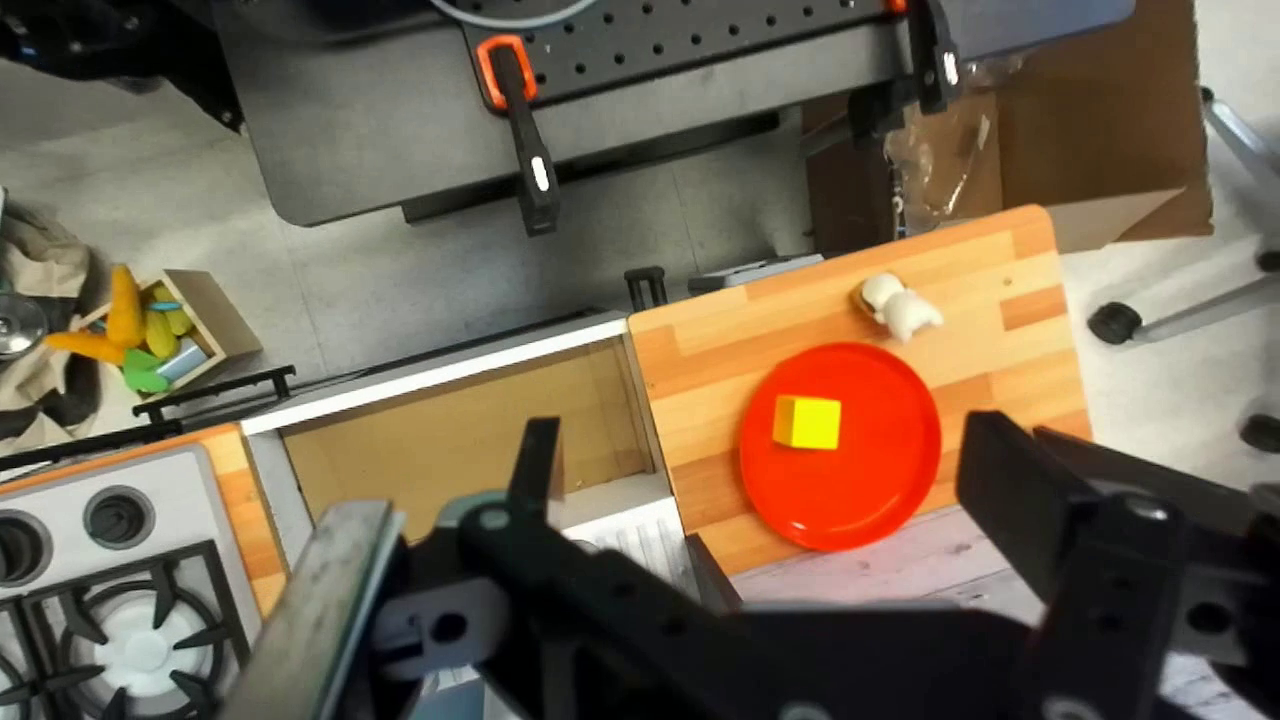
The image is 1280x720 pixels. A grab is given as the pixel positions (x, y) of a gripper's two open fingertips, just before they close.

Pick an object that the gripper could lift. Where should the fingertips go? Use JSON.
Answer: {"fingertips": [[765, 418], [841, 422]]}

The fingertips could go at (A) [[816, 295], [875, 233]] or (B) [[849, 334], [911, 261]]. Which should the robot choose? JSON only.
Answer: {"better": "B", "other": "misses"}

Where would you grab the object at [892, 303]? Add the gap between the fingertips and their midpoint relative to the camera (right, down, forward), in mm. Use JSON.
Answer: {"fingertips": [[864, 330], [914, 287]], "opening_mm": 57, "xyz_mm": [214, -45, 627]}

